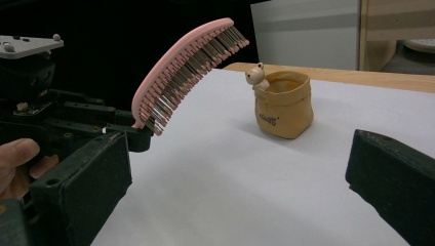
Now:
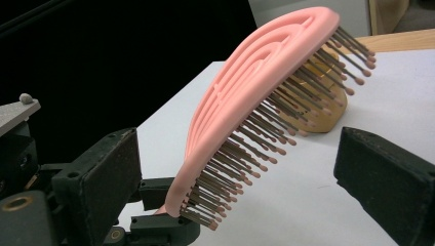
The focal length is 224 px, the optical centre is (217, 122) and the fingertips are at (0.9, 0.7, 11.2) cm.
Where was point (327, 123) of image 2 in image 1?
[293, 130]
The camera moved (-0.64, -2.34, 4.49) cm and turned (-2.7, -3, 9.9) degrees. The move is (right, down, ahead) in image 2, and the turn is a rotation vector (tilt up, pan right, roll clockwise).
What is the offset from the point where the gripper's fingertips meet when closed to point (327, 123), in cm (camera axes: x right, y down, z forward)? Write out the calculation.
In image 1: (293, 130)
Lens distortion: small
Without the rotation = (293, 130) rotated by (2.7, 3, -9.9) degrees = (306, 105)
Disparity in x = 306 - 327 = -21 px
Pixels from centre = 306 - 217 = 89 px
Depth = (focal length * move right - pixels from centre * move ahead) / disparity = (224 * (-0.64) - 89 * 4.49) / (-21) = (-143.36 - 399.61) / (-21) = -542.97 / (-21) = 25.9 cm
Right of the camera: about 12.9 cm
Down from the camera: about 0.1 cm
From the fingertips = (right, down, depth) - fingertips = (12.9, 0.1, 25.9) - (0.9, 0.7, 11.2) = (12.0, -0.6, 14.7) cm
Would closing now pinch that exact spot? no
